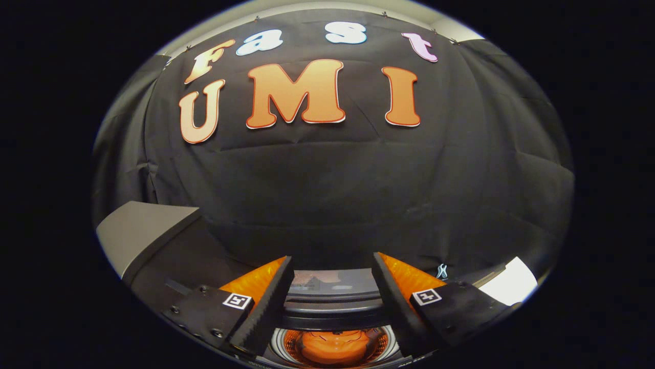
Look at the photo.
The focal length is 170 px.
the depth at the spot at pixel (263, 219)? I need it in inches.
27.0 inches.
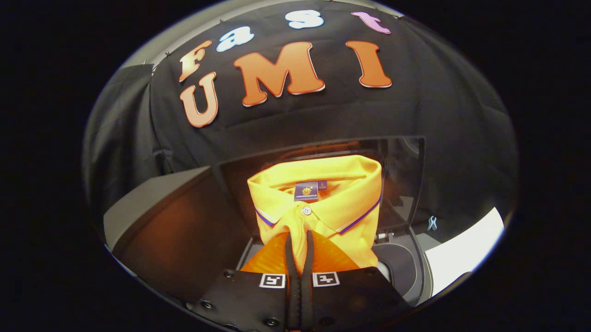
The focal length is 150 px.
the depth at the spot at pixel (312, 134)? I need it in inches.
24.7 inches.
